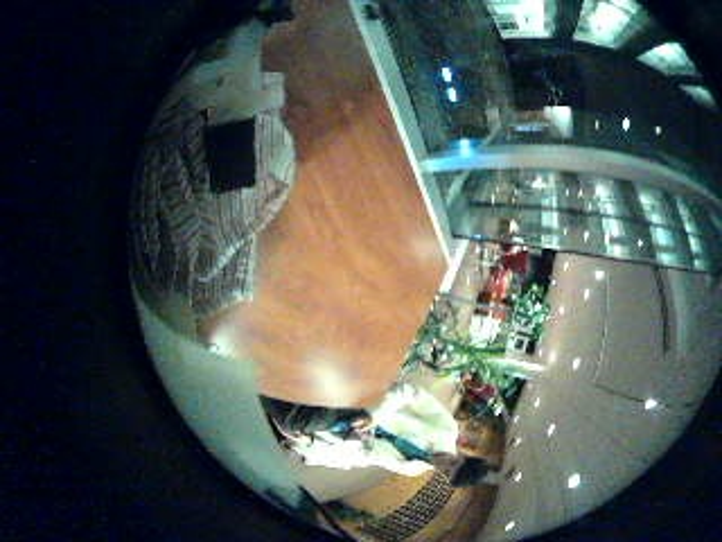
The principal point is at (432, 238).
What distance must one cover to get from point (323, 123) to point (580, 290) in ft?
17.928

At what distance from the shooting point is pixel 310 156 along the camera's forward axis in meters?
0.217

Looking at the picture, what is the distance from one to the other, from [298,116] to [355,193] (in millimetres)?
173

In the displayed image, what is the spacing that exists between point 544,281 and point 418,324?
6.137 metres

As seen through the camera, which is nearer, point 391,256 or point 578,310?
point 391,256

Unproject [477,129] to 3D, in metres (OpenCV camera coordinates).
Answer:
(0.209, -0.518, 0.709)

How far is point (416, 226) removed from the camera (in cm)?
49.5

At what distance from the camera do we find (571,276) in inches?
154.78

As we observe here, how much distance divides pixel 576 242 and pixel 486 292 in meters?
3.826

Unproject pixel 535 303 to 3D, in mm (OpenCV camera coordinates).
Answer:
(2719, 1726, 3898)

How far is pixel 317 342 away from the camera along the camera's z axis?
251 mm

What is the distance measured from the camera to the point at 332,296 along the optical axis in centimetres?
28.4

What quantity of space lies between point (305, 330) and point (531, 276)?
21.102ft

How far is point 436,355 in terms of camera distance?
3.270ft

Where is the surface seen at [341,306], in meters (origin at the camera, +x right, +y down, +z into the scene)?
(-0.184, 0.136, 0.302)

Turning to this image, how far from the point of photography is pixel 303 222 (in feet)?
0.747

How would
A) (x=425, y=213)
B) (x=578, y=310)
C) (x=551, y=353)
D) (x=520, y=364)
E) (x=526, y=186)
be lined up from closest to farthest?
(x=425, y=213) → (x=526, y=186) → (x=578, y=310) → (x=551, y=353) → (x=520, y=364)

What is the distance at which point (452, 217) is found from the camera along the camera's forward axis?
1237 mm

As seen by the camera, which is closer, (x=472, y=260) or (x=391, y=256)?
(x=391, y=256)

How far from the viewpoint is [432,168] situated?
87.9 cm

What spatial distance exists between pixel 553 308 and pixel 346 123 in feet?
20.050

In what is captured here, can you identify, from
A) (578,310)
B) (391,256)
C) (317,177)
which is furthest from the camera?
(578,310)

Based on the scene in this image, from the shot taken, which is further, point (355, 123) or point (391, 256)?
point (391, 256)
